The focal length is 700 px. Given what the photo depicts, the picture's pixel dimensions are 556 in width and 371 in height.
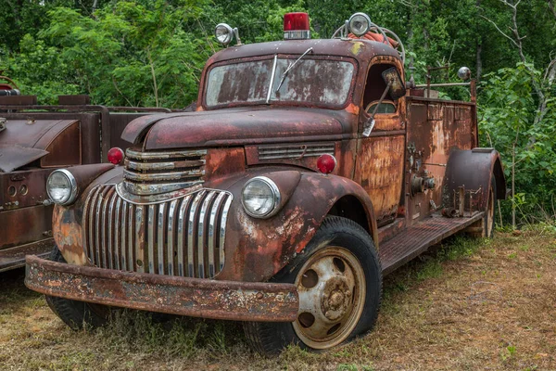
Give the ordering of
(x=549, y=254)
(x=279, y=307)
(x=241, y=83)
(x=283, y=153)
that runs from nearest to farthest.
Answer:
(x=279, y=307) → (x=283, y=153) → (x=241, y=83) → (x=549, y=254)

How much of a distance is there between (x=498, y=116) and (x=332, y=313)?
635cm

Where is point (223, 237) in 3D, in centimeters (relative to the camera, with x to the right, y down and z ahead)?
(-28, 27, 366)

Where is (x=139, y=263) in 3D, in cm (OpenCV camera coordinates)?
(-77, 43, 388)

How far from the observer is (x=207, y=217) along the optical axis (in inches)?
146

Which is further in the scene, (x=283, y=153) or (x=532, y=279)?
(x=532, y=279)

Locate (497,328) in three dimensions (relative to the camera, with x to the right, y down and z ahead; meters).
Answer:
(1.42, 0.93, 4.53)

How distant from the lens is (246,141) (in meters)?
4.15

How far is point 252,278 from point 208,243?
30cm

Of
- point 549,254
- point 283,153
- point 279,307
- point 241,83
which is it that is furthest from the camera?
point 549,254

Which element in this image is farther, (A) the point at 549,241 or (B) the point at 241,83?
(A) the point at 549,241

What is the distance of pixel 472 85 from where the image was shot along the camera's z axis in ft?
25.2

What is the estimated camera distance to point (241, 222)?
365cm

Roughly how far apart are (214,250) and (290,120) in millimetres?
1151

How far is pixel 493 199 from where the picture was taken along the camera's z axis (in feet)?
25.7

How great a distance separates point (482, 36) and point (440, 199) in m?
15.7

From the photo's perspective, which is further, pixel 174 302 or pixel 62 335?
pixel 62 335

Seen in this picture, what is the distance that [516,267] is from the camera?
6.36 metres

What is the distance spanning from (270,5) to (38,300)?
42.4 feet

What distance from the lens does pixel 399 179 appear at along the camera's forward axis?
5668 millimetres

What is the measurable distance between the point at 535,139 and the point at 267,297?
24.5 ft

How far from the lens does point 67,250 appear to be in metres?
4.25

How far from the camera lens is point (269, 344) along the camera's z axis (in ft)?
12.3
